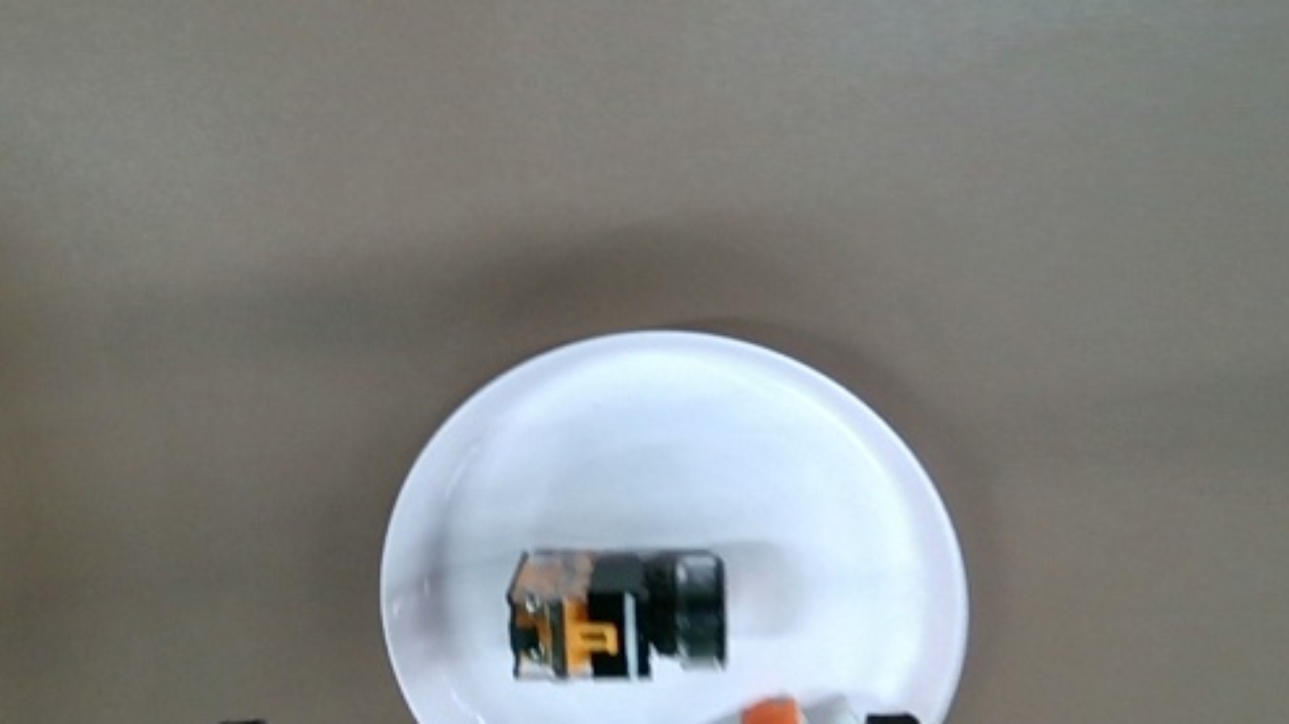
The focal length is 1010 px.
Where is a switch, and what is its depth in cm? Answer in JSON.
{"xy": [615, 613], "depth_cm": 30.0}
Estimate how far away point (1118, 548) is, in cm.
31.5
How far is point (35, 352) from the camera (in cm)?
34.0
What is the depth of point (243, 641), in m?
0.357
